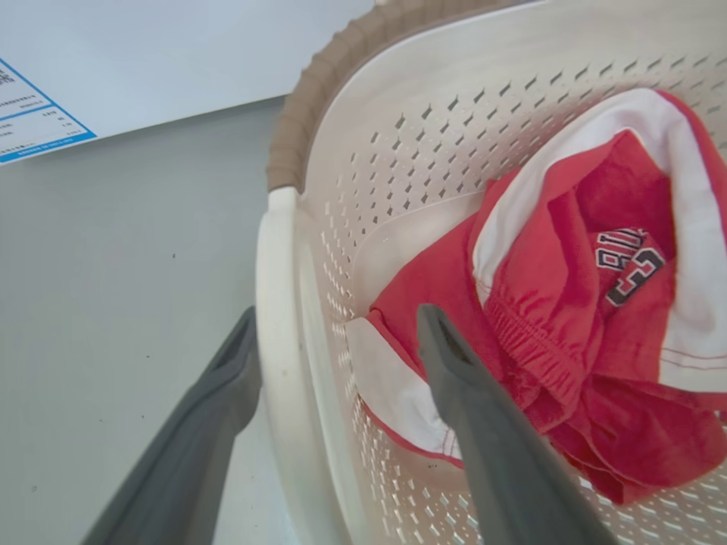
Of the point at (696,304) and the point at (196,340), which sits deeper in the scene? point at (196,340)
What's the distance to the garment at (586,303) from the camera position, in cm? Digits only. 17.5
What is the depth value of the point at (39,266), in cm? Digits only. 25.6
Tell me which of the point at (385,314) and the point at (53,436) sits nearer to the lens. point at (385,314)
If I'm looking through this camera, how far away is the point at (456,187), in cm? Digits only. 22.3
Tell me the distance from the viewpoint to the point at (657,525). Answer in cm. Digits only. 17.6
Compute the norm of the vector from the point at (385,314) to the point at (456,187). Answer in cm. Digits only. 8.8
